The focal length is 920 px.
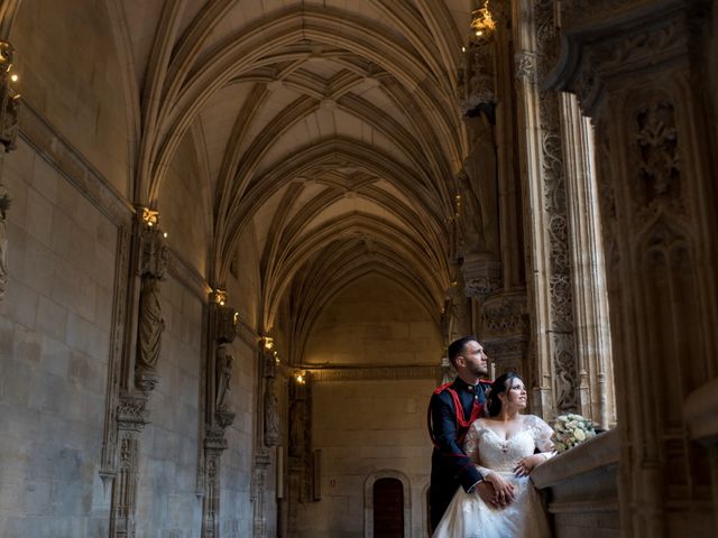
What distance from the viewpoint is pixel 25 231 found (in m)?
10.8

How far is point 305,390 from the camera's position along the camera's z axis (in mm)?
31016

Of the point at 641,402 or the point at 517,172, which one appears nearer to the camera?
the point at 641,402

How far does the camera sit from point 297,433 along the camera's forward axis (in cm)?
2992

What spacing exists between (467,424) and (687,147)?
8.50 ft

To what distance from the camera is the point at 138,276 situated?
14617 millimetres

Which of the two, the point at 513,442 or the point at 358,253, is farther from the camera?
the point at 358,253

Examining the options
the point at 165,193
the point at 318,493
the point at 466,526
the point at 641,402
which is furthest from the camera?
the point at 318,493

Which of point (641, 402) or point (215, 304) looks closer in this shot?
point (641, 402)

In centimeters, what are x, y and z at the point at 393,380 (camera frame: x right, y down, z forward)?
(117, 382, 3136)

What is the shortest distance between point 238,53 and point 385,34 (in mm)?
2735

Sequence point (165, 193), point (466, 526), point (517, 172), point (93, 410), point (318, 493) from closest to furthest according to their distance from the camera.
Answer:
point (466, 526) → point (517, 172) → point (93, 410) → point (165, 193) → point (318, 493)

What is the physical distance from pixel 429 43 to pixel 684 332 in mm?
13549

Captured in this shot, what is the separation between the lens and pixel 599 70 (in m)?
3.18

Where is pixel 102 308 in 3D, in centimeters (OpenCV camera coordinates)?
(-376, 58, 1344)

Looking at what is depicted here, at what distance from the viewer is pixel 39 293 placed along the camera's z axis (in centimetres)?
1115

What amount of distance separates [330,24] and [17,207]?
329 inches

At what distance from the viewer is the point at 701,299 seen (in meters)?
2.80

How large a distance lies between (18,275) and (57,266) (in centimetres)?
113

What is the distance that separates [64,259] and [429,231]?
14.0 m

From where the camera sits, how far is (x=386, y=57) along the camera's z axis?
1706 cm

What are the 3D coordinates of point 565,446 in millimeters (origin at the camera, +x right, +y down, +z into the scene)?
(1060, 910, 4695)

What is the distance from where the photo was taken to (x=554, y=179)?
7.81 m
